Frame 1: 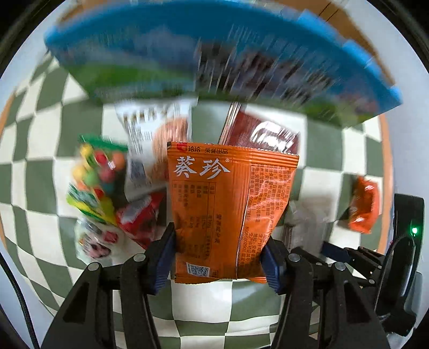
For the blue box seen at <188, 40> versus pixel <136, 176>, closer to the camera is the blue box seen at <188, 40>.
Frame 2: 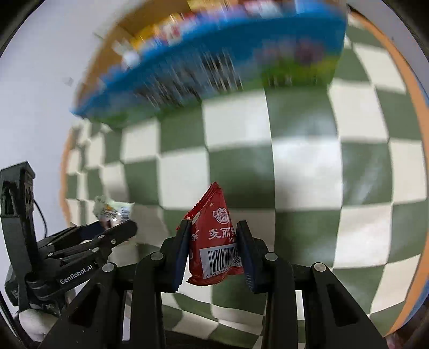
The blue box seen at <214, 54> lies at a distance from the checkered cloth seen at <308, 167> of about 147mm.
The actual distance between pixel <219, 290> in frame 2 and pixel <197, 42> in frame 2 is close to 286mm.
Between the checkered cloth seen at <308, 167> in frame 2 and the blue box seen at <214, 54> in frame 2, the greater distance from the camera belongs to the checkered cloth.
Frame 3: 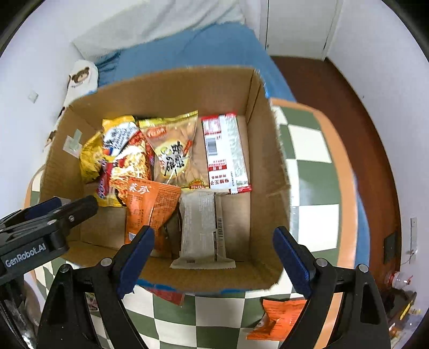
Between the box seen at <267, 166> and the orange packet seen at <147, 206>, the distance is 156mm.
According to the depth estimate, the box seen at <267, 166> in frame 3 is 170mm from the camera.
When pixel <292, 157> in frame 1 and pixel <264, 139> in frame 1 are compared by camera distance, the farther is pixel <264, 139> in frame 1.
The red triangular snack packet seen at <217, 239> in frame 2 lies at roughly 102mm from the camera.
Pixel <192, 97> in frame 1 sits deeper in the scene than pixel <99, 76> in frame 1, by 65mm.
